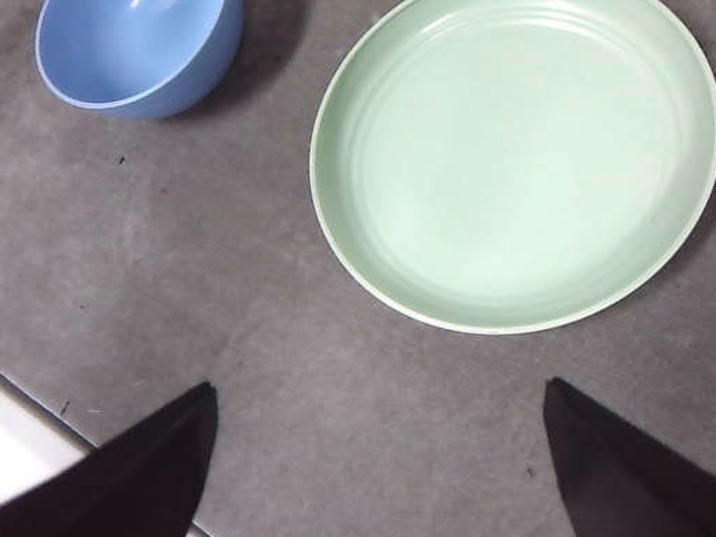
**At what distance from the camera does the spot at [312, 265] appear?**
approx. 35 centimetres

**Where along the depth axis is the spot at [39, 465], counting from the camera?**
approx. 37 centimetres

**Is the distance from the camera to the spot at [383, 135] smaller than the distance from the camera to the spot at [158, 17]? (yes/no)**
yes

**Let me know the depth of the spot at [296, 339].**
approx. 34 centimetres

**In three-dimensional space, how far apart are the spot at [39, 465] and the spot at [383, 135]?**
approx. 27 centimetres

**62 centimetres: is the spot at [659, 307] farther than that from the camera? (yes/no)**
no

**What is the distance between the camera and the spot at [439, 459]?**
approx. 30 centimetres

